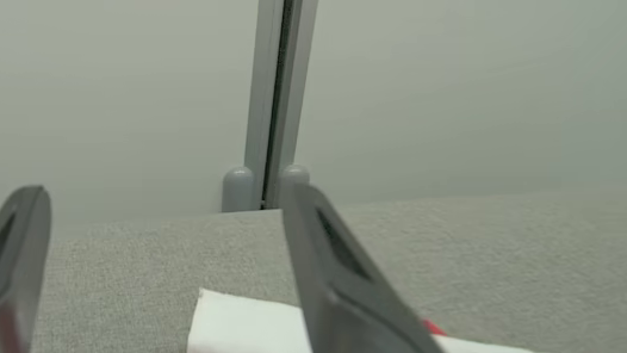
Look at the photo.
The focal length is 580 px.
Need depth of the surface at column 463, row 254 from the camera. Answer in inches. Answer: 15.5 in
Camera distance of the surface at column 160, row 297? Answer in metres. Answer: 0.311 m
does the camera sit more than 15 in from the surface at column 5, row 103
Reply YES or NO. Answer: YES
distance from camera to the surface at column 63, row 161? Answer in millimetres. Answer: 652 mm
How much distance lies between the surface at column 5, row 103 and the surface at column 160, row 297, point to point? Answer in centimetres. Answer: 40.9 cm
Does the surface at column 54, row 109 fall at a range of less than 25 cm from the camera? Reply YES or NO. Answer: NO
